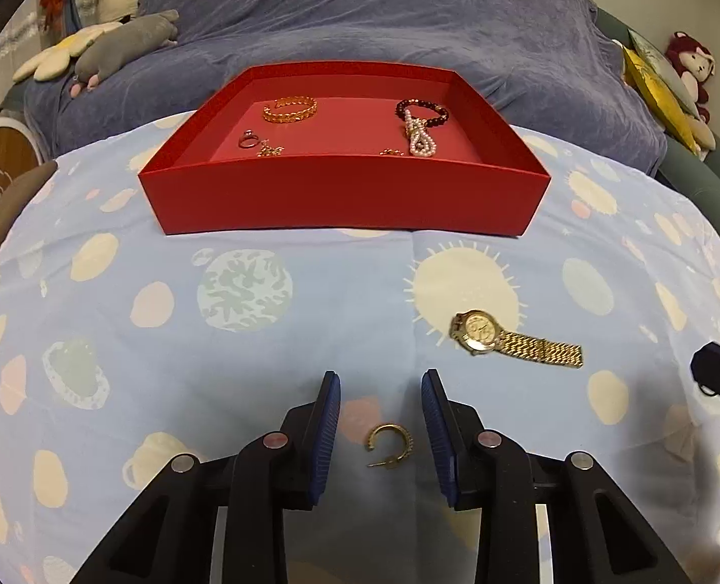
Q: What's the depth of the spot at x=415, y=545 in this frame? Measure in mm.
A: 88
Q: Quick one: depth of the spot at x=234, y=332? Measure in mm.
A: 140
Q: How far from the camera would you say the spot at x=452, y=473 is? Measure in mm.
A: 66
Q: Determine whether the spot at x=532, y=259 is positioned at a distance of less than 80mm from the camera.
A: Nope
Q: Please tell me the depth of the spot at x=426, y=520 as seen from the camera. Measure in mm.
A: 95
Q: Determine whether the spot at x=487, y=352 is positioned at a distance of less than 80mm from the camera.
A: Nope
Q: How far away does the spot at x=393, y=437 sit from the point where this was shot? Measure in mm.
A: 115
Q: What's the spatial distance between the spot at x=426, y=520 and the spot at x=452, y=473? Measure in mm.
A: 51
